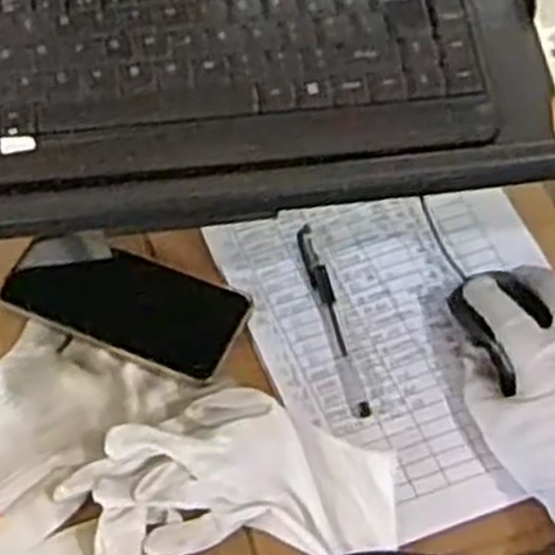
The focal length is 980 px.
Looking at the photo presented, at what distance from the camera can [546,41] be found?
567 mm

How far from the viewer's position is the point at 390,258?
0.700m

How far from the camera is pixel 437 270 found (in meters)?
0.696

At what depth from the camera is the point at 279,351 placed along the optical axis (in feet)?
2.165

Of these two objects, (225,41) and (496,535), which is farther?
(496,535)

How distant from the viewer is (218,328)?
2.179 feet

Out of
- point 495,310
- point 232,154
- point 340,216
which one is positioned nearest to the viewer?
point 232,154

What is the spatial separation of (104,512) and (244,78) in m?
0.262

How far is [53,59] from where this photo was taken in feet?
1.699

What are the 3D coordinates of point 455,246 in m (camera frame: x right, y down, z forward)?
(0.122, -0.021, 0.705)

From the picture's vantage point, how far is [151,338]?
2.178 feet

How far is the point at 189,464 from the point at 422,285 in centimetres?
21.4

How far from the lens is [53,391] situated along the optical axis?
633mm

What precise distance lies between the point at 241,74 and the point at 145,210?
0.281 feet

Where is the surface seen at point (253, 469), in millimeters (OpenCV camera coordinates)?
(-14, 117, 590)

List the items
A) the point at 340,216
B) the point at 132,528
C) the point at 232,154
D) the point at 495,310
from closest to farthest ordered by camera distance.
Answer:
the point at 232,154 < the point at 132,528 < the point at 495,310 < the point at 340,216

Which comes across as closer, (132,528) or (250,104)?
(250,104)

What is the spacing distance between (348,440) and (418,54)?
0.790 feet

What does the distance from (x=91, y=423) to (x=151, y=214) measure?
0.179 metres

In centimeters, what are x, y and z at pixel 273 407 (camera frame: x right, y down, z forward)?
(-0.3, 8.0, 60.2)

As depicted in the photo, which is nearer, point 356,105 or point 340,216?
point 356,105

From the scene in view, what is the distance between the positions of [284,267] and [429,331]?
107 mm

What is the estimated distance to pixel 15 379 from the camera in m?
0.633
